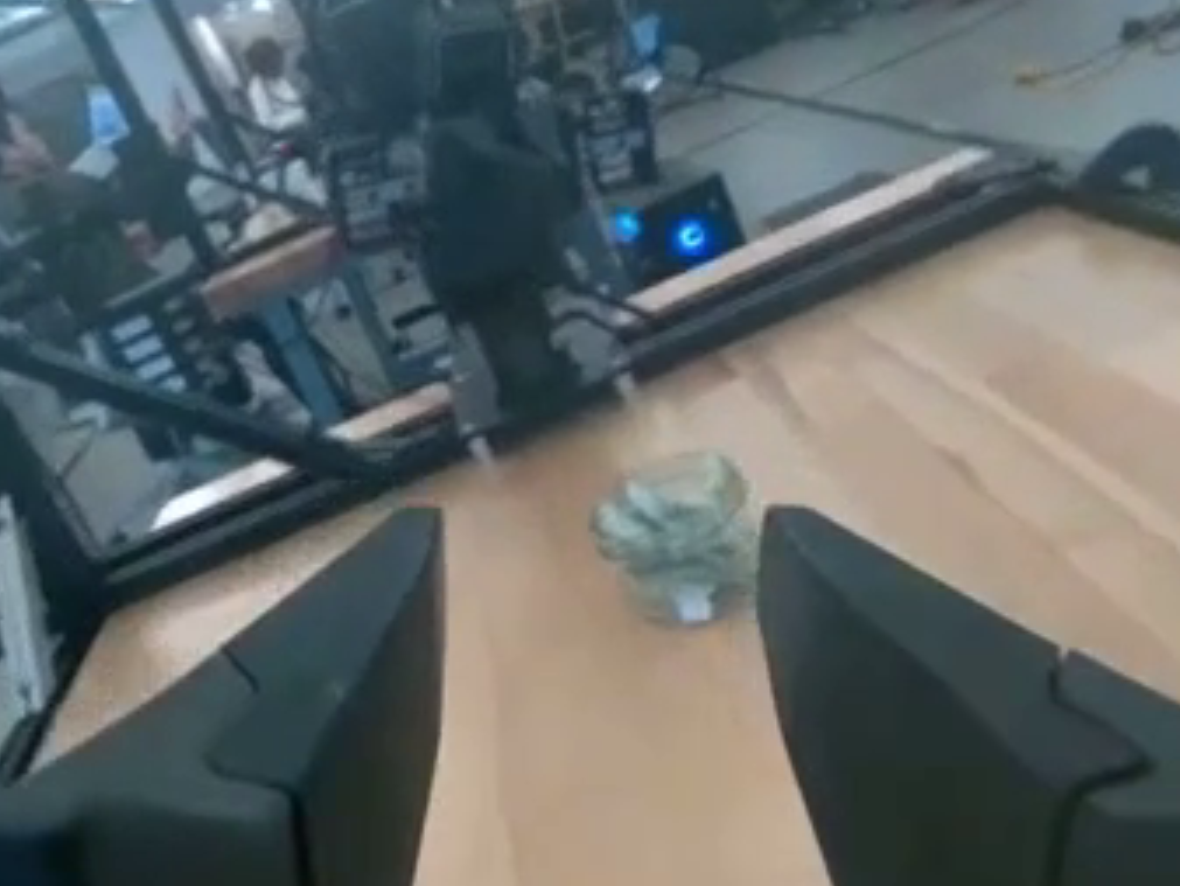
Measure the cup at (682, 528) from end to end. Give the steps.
Physical size ≈ 7.1 cm
Edges: (638, 470), (734, 595)
Size in the image = √((734 - 638)² + (595 - 470)²) = 158 px
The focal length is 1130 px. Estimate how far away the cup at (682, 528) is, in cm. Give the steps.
Depth = focal length · physical size / size in the image = 1130 · 7.1 / 158 = 50.8 cm
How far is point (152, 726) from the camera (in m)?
0.063
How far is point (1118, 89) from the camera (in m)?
3.388
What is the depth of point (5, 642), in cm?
69.9
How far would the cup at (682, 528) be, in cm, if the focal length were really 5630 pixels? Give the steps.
Depth = focal length · physical size / size in the image = 5630 · 7.1 / 158 = 253.0 cm
